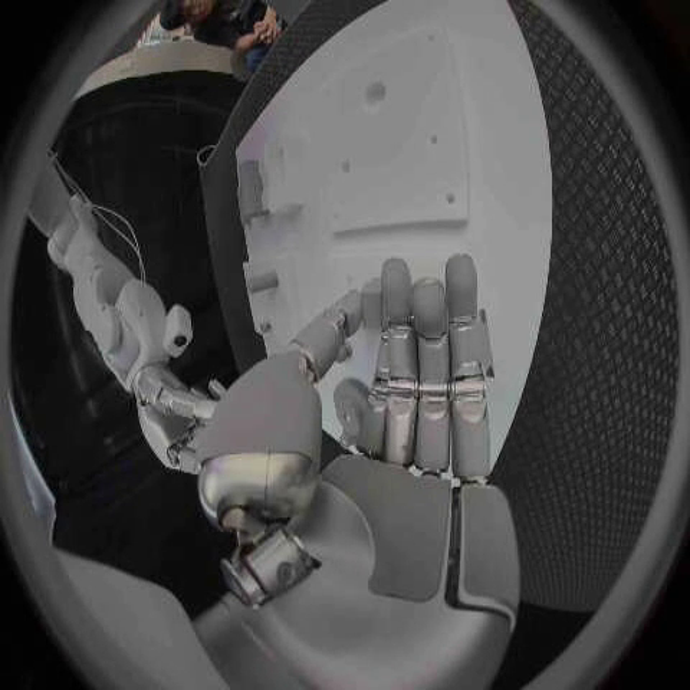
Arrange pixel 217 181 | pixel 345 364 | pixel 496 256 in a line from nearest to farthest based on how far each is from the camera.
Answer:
pixel 496 256 → pixel 345 364 → pixel 217 181

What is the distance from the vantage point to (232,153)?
0.867 feet

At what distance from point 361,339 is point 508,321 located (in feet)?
0.390

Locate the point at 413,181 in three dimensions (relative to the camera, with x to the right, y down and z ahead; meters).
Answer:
(0.041, -0.081, 0.099)

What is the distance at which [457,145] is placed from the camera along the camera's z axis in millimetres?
76

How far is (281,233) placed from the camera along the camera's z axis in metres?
0.209

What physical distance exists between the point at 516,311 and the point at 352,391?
152 mm

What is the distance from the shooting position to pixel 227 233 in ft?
1.134

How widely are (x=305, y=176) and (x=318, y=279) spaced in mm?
85

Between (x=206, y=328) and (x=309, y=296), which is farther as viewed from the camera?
(x=206, y=328)

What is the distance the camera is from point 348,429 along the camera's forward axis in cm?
20.2

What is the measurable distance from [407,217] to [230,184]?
375mm

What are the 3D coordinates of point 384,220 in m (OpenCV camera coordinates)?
(0.025, -0.068, 0.119)

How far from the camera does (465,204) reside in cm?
8.5

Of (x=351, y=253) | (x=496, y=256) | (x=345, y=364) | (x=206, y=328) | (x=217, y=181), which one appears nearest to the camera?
(x=496, y=256)

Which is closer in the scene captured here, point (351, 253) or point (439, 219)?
point (439, 219)

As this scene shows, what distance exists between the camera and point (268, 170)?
0.575ft

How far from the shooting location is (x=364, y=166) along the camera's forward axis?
11.5cm

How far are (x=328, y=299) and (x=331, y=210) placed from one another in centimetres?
6.6

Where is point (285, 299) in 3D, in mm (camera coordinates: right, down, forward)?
(-74, -45, 224)

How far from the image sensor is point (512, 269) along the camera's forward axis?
83 millimetres

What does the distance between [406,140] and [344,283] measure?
99 millimetres
